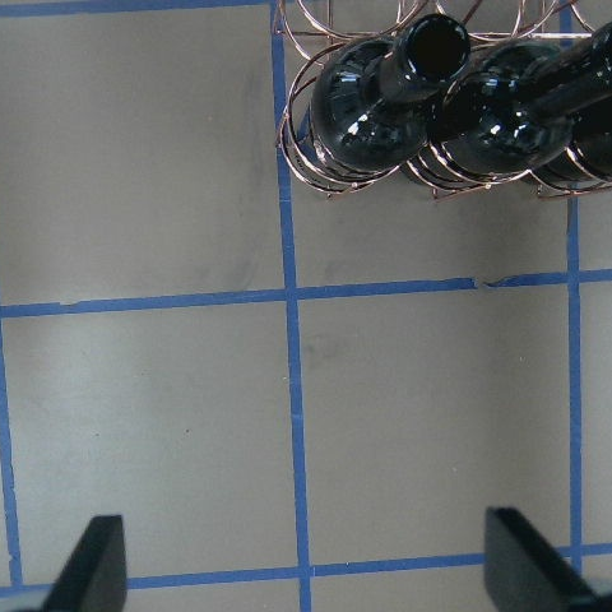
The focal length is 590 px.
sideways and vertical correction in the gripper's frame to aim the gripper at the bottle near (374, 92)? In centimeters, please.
You'd move 4.5 centimeters right and 15.0 centimeters up.
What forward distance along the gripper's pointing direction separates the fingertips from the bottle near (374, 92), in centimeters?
The bottle near (374, 92) is 14.1 centimeters ahead.
